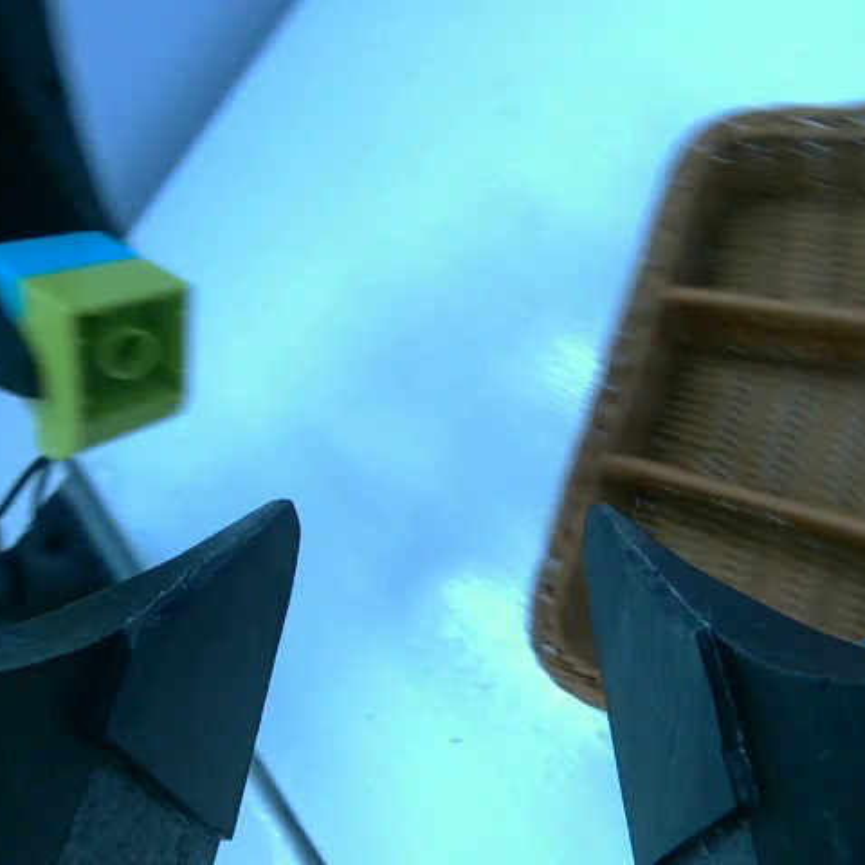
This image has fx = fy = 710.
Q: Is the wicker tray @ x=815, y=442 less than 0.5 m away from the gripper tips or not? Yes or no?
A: yes
